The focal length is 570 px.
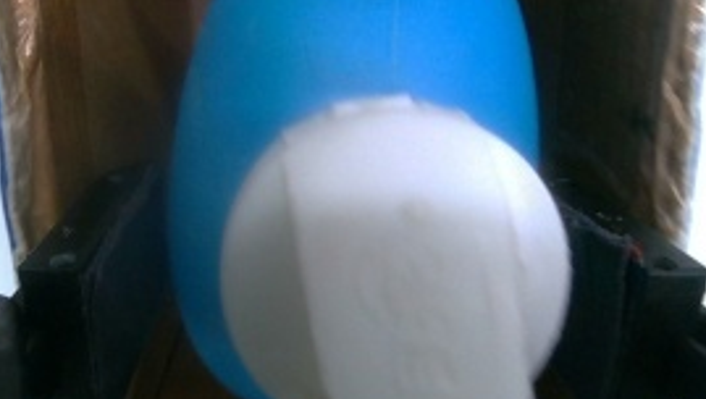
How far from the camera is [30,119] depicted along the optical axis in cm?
7.7

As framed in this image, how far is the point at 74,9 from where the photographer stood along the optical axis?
0.303ft

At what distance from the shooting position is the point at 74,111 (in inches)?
3.57

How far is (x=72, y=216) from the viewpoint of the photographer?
0.241 feet

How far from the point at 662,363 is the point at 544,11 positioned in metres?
0.071

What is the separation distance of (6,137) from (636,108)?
0.094m

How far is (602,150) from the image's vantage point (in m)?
0.085

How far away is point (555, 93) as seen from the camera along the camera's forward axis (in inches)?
4.05

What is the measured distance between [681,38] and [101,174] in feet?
0.287

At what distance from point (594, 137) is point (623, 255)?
0.021 metres

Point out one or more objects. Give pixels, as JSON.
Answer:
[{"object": "white cap", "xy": [402, 269]}]

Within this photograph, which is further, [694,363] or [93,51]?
[93,51]

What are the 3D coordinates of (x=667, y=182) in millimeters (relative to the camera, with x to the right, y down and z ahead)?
(44, -3, 86)

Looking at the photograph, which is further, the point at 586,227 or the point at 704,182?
the point at 704,182

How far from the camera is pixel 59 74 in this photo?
0.280 ft

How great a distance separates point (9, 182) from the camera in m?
0.078

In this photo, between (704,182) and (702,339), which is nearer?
(702,339)

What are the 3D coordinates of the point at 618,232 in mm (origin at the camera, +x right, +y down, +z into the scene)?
(33, 4, 76)
